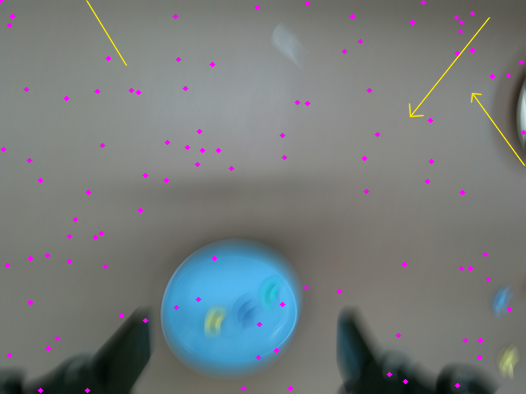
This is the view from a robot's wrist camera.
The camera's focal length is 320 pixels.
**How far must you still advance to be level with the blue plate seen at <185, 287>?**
296 mm

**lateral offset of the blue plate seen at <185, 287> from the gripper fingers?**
Left by 108 mm

